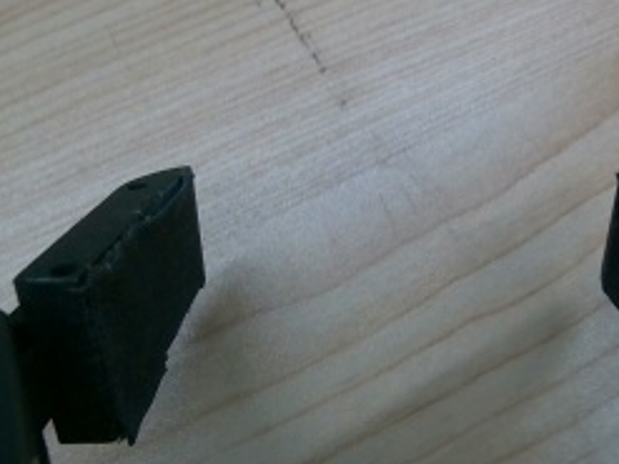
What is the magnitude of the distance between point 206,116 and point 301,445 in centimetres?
7.2

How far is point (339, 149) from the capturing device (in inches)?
4.72

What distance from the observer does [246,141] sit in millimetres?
121

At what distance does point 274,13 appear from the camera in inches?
5.27

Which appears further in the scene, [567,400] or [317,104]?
[317,104]

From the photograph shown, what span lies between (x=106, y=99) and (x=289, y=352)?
71mm

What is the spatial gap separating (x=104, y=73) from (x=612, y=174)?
0.389 ft

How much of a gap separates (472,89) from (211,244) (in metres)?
0.070

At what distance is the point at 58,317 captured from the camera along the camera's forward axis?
0.220 ft

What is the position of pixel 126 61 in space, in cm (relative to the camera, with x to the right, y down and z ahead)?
(-4.2, -4.0, 13.0)

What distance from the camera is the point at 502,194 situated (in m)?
0.115

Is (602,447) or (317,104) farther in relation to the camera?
(317,104)

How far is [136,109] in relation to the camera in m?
0.125

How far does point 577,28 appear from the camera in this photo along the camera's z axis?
0.130 metres

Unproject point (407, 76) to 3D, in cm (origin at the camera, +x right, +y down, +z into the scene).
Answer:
(2.3, -3.7, 12.6)

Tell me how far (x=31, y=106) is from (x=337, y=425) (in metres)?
0.096

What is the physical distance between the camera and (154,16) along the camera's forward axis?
0.134 meters

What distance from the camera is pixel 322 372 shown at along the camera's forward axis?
0.103 m

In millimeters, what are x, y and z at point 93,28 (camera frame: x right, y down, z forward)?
(-51, -49, 134)

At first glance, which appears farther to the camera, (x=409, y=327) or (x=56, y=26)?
(x=56, y=26)

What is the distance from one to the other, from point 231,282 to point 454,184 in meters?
0.051
